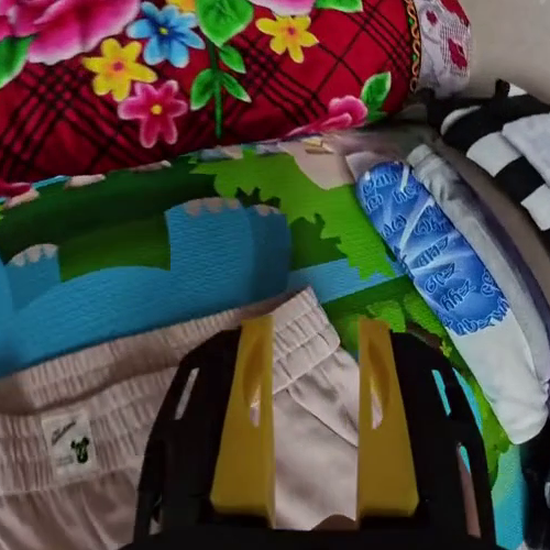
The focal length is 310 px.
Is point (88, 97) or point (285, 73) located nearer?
point (88, 97)

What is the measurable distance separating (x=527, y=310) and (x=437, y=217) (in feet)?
0.65

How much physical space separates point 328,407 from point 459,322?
0.24 metres

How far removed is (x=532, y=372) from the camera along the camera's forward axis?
346 millimetres

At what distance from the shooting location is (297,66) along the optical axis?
1.482 ft

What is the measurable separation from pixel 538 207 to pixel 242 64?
0.45 meters

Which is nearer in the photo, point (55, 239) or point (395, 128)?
point (55, 239)

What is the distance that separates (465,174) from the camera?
36.5 centimetres

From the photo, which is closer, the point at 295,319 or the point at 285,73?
the point at 295,319

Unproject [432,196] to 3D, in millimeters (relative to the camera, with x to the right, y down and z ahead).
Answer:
(241, -130, 439)

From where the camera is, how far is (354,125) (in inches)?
23.37

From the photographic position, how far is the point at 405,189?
1.456ft

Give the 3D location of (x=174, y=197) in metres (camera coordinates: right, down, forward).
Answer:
(-0.145, -0.113, 0.436)

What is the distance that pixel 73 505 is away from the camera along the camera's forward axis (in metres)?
0.21

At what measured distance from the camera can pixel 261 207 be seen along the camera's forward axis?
466mm

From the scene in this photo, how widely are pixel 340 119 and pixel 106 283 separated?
0.48 m

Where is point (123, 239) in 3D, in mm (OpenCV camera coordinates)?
(-197, -50, 383)

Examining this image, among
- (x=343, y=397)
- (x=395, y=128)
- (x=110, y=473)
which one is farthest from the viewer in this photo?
(x=395, y=128)

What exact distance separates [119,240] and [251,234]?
0.583 feet

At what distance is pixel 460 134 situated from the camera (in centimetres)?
32.4

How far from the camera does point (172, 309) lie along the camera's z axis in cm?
35.8

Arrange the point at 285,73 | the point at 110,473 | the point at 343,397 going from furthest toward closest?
the point at 285,73
the point at 343,397
the point at 110,473

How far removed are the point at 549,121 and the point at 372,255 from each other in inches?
14.28
